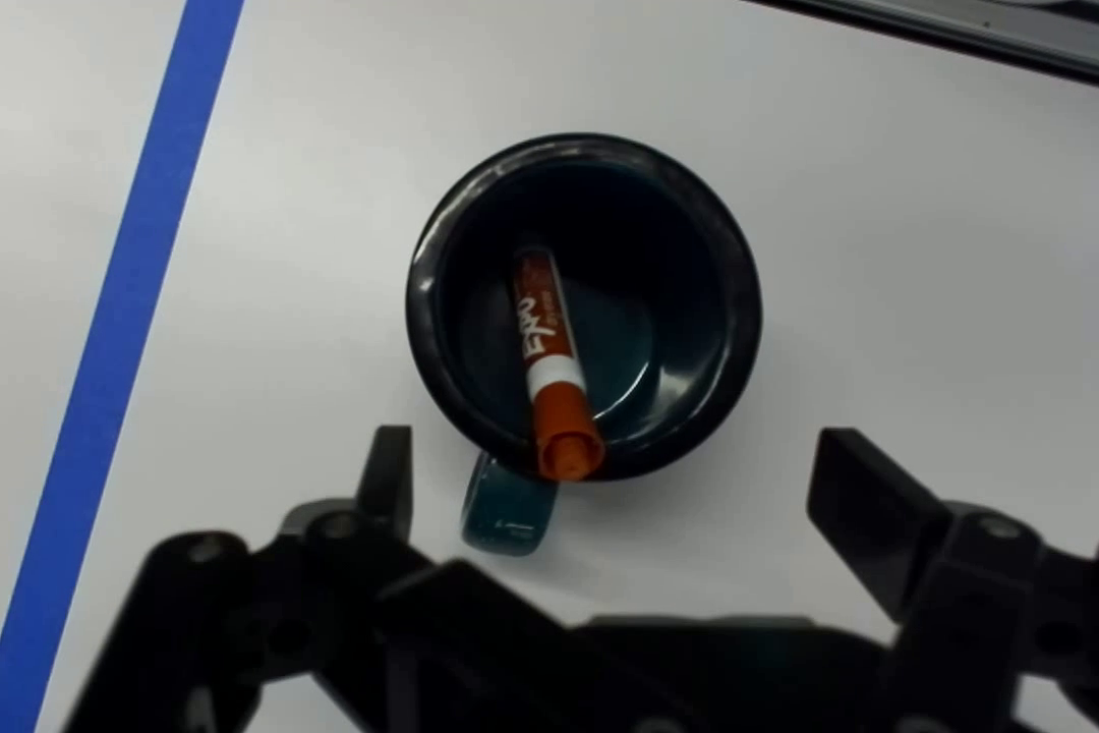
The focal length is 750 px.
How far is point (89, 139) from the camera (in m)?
0.311
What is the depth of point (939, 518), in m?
0.124
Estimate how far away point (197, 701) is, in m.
0.081
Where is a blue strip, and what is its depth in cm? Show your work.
Pixel: (204, 39)
Edge pixels: (81, 358), (136, 374)
Apparent size = √((136 - 81)² + (374 - 358)²) = 57 px
Actual size ≈ 2.3 cm
Distance from the camera = focal length × actual size / apparent size = 750 × 2.3 / 57 = 30.3 cm
